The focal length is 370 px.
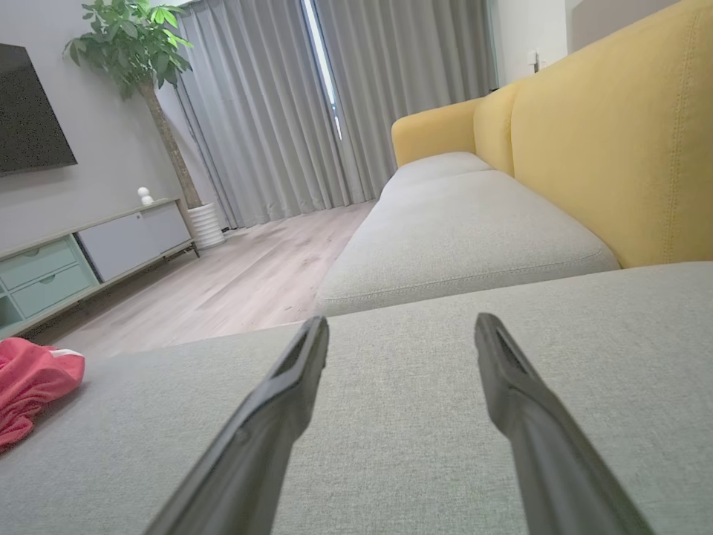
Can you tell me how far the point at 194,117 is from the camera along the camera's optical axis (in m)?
3.935

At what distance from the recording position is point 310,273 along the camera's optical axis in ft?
6.553

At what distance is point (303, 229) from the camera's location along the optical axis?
3.213m

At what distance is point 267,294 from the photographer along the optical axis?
6.057 feet

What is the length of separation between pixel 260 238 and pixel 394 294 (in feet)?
9.302

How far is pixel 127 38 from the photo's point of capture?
2.896 metres

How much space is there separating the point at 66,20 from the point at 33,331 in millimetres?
2210

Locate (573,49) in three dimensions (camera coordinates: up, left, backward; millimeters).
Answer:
(915, -906, -1485)

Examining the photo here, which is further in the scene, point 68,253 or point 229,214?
point 229,214

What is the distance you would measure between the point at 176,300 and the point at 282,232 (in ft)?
4.322

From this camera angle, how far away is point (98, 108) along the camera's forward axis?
296.7 cm

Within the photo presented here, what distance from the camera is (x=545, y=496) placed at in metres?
0.056

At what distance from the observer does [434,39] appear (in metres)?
3.290

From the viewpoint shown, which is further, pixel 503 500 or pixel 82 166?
pixel 82 166

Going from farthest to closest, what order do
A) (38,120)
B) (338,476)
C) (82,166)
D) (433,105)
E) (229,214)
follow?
(229,214), (433,105), (82,166), (38,120), (338,476)

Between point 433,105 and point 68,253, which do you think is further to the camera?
point 433,105

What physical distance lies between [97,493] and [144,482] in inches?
1.56

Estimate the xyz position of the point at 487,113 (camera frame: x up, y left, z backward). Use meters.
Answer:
(0.826, -0.703, -1.956)

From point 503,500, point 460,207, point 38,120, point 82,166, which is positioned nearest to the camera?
point 503,500

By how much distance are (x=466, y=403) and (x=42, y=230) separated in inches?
116.12

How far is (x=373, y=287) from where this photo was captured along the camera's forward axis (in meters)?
0.652

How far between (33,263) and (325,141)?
100.16 inches

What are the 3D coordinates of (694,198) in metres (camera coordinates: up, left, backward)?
(0.099, -0.469, -0.461)
